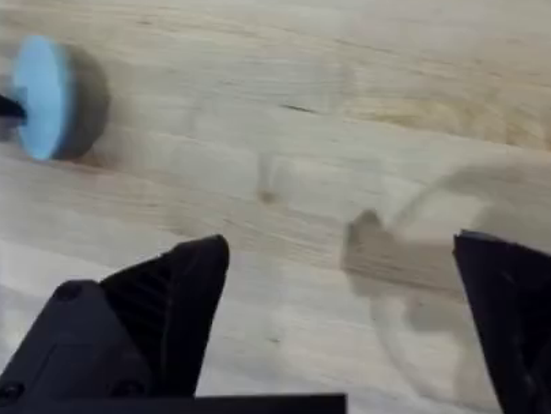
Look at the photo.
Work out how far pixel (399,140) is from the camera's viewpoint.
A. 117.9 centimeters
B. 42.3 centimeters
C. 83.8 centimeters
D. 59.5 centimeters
B. 42.3 centimeters
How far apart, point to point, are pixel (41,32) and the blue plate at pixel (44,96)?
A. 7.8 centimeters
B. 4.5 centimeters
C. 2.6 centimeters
A. 7.8 centimeters
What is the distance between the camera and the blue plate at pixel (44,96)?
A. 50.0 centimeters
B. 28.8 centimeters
A. 50.0 centimeters
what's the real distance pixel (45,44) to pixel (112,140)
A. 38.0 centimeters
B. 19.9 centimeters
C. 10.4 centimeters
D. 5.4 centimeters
C. 10.4 centimeters
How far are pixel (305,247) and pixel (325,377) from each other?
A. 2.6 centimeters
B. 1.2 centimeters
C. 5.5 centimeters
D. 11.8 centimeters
D. 11.8 centimeters
